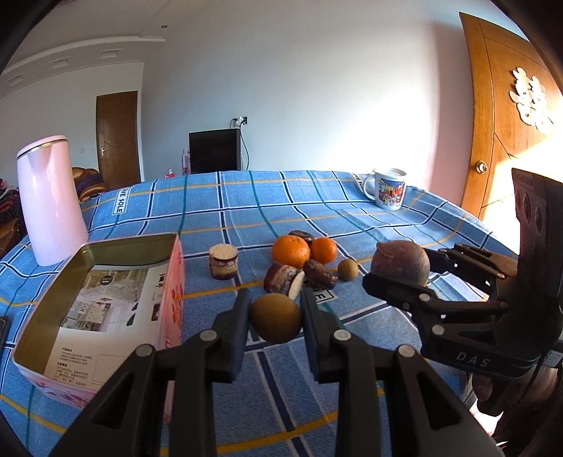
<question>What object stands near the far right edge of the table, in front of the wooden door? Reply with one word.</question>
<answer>Mug</answer>
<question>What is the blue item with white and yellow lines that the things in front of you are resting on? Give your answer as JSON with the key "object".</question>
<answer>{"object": "tablecloth"}</answer>
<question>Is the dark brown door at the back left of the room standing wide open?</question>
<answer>No, that door is closed.</answer>
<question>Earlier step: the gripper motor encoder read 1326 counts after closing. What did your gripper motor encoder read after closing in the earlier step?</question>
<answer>It read 1326 counts.</answer>
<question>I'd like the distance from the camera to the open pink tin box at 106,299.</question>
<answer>18.2cm.</answer>
